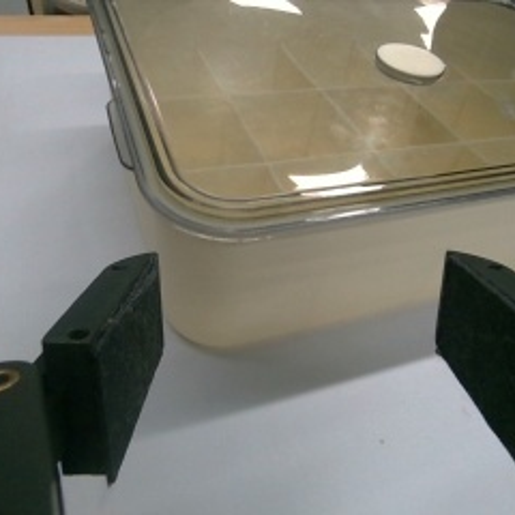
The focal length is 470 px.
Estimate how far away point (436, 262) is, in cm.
20.1
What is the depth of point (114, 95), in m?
0.189
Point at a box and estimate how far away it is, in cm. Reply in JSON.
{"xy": [327, 168], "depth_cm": 21.9}
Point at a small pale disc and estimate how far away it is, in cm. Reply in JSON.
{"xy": [408, 63], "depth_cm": 23.3}
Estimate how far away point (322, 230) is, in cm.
15.5
